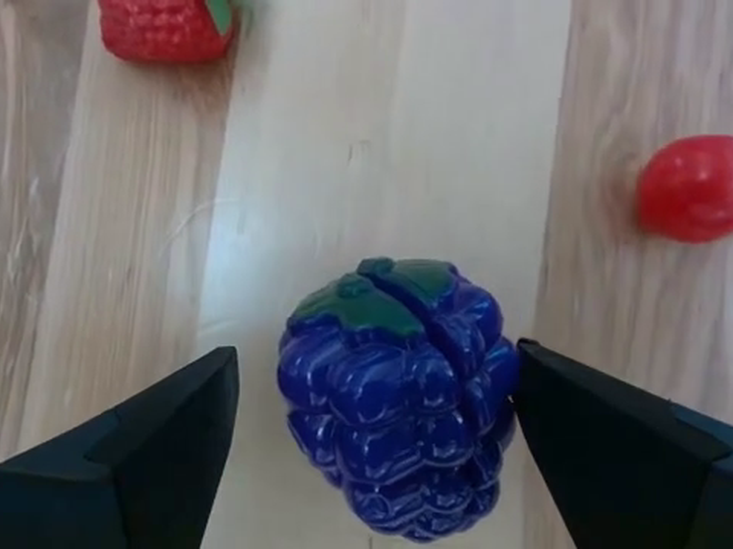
### Is the spot at pixel <300, 89> in excess of 8 centimetres from the lens?
Yes

### Is the spot at pixel <127, 270> in excess of 32 centimetres from the lens?
No

### Is the spot at pixel <379, 195> in excess of 20 centimetres from the lens?
No

### Is the spot at pixel <426, 125> in excess of 20 centimetres from the lens?
No

